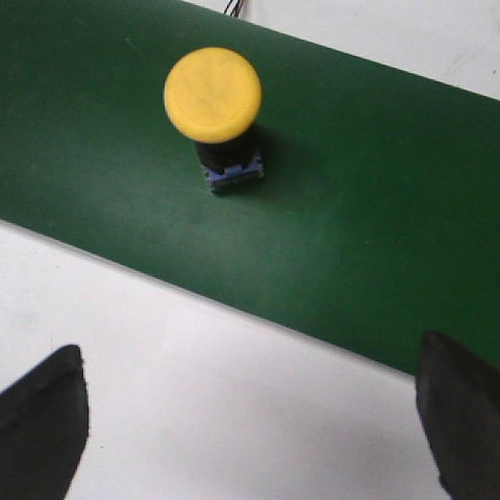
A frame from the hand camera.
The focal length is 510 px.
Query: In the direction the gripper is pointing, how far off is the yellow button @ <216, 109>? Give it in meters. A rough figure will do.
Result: The gripper's remaining advance to be level with the yellow button @ <216, 109> is 0.09 m.
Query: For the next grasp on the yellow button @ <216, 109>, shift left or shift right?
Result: With the gripper as reference, the yellow button @ <216, 109> sits to the left.
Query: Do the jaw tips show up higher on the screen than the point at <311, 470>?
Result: Yes.
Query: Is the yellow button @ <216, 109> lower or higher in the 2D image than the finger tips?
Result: The yellow button @ <216, 109> is higher in the 2D image.
